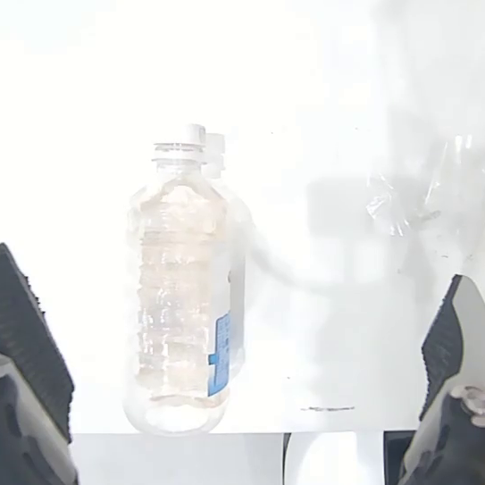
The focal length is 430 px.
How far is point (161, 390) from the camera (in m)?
0.250
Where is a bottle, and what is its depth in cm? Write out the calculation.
Location: (179, 220)
Edge pixels: (177, 433), (181, 128)
Size in the image = √((181 − 177)² + (433 − 128)²) = 305 px
Physical size ≈ 17.3 cm
Depth = focal length × physical size ÷ size in the image = 430 × 17.3 ÷ 305 = 24.4 cm
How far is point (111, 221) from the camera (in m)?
0.294
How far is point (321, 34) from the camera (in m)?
0.256
